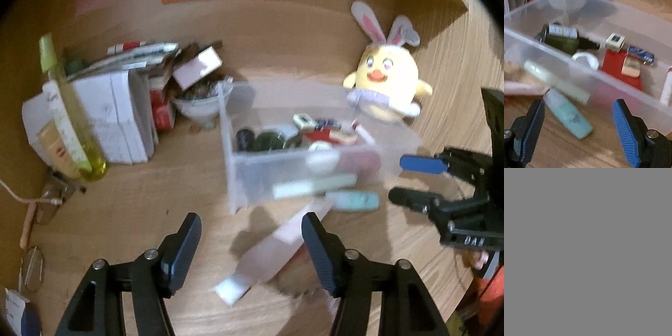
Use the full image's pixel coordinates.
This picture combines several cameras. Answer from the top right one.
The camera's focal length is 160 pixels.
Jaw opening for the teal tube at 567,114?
2.6 cm
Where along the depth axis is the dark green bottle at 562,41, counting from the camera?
22.3 cm
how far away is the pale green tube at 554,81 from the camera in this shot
20.1 cm
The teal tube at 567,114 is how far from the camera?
17.5 cm
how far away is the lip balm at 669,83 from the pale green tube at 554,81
16.2 cm
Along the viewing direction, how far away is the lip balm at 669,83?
20.5 cm
